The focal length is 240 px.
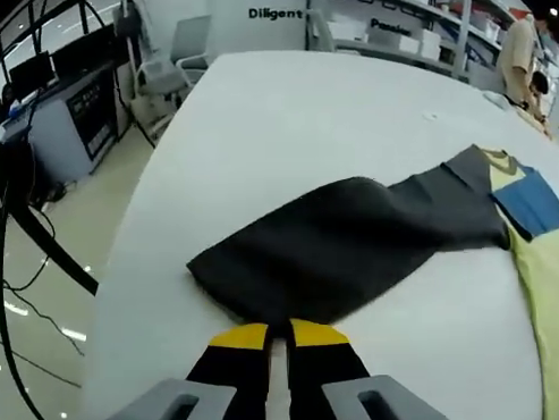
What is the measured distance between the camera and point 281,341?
12.2 cm

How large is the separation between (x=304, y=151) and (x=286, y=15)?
2367 mm

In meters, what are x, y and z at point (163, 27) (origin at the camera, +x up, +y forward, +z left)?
(1.560, 1.429, 0.957)

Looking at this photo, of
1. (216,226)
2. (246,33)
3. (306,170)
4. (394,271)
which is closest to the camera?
(394,271)

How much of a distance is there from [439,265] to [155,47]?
2320 mm

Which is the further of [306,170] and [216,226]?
[306,170]

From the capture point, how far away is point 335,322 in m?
0.13

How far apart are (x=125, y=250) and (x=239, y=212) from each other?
105mm

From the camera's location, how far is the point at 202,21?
1483 mm

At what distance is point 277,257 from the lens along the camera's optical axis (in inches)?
6.15

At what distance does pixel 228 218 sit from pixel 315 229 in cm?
7.5

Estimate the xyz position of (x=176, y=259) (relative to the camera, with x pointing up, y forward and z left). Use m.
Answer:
(-0.037, 0.166, 0.077)

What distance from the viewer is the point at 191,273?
15.8 cm

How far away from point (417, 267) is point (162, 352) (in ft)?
0.61

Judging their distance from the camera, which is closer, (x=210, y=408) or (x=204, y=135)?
(x=210, y=408)

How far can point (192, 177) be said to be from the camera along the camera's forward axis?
0.785ft

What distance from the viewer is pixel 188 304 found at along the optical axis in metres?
0.14

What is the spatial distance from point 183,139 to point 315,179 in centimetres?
19.9

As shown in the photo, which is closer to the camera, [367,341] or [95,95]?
[367,341]

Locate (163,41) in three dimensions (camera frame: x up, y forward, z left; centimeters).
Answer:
(145.7, 151.3, 96.9)

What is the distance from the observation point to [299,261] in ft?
0.50

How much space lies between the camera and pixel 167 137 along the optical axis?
0.31 m

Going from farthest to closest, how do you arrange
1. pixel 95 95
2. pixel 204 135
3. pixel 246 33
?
pixel 246 33
pixel 95 95
pixel 204 135
